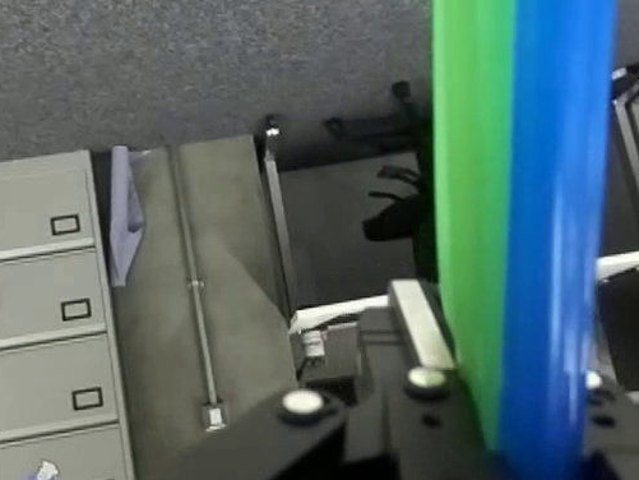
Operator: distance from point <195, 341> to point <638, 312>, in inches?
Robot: Roughly 66.7 inches
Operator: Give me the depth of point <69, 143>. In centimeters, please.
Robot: Roughly 299.8 centimeters
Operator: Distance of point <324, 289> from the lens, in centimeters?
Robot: Roughly 357.4 centimeters
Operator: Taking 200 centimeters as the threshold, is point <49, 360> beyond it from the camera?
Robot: Yes
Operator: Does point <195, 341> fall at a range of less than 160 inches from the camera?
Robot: Yes
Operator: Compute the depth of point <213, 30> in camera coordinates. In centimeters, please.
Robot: Roughly 240.1 centimeters
